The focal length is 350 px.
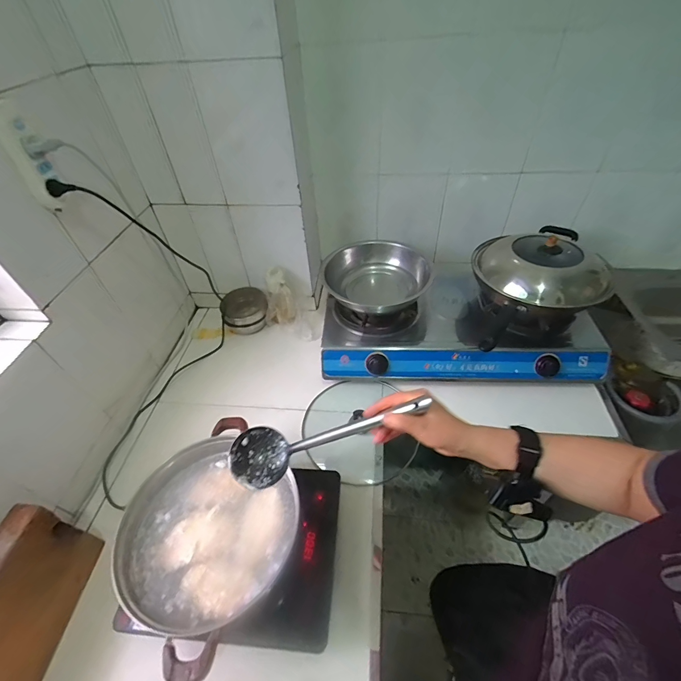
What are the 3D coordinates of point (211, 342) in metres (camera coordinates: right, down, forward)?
(-0.398, 0.008, 1.071)

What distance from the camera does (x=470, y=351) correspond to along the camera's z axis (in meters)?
0.874

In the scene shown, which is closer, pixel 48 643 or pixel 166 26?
pixel 48 643

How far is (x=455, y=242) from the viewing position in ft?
4.745

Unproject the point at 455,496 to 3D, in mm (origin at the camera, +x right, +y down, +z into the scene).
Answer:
(452, 615, 1368)

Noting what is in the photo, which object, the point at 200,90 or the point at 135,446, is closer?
the point at 200,90

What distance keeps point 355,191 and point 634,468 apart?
99.2 cm

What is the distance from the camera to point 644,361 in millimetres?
1050

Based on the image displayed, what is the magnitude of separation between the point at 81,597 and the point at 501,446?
0.753 meters

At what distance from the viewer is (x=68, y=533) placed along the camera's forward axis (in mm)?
617

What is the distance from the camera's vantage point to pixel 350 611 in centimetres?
59.4

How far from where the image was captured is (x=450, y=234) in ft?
4.624

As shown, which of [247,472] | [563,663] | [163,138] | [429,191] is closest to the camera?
[563,663]

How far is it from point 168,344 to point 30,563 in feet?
1.879

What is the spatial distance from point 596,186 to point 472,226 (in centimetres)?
40.5

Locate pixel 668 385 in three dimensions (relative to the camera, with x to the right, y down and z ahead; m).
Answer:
(0.941, 0.130, 0.998)

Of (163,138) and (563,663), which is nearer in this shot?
(563,663)

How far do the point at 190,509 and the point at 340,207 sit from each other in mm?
952

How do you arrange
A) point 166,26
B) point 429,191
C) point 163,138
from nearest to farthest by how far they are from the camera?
point 166,26, point 163,138, point 429,191

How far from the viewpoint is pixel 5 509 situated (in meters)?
0.601

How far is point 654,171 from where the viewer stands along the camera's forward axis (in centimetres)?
92.4

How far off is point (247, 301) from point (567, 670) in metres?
1.048

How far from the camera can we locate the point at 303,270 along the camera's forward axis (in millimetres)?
1057
